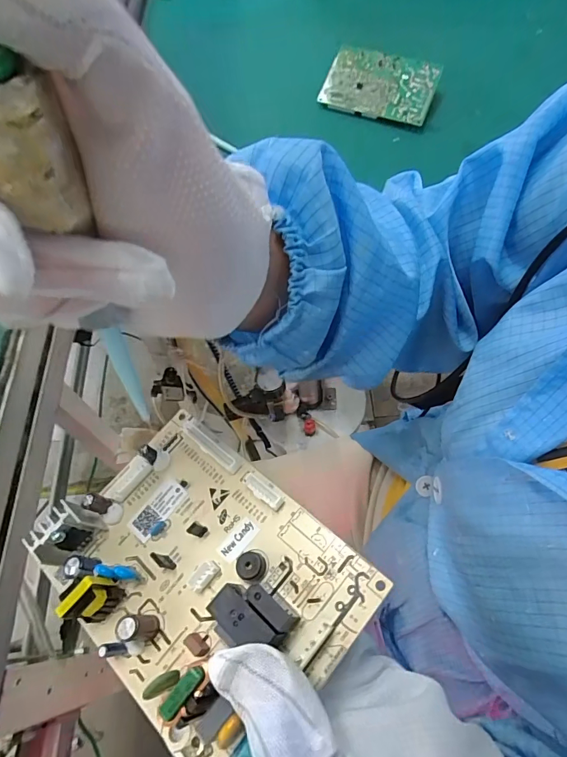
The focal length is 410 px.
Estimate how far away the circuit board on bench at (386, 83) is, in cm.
54.1
